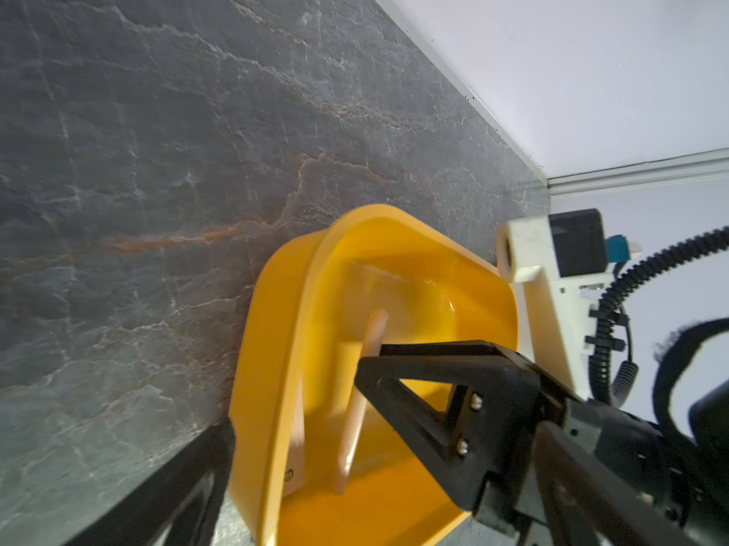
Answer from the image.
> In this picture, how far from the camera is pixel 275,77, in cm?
Maybe 17.5 cm.
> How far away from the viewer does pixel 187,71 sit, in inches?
About 5.6 in.
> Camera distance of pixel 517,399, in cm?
About 13.1 cm.
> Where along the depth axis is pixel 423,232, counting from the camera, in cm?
It's 16.6 cm away.
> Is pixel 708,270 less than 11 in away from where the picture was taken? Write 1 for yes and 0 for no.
0
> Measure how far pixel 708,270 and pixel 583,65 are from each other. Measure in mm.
My estimate is 460 mm.
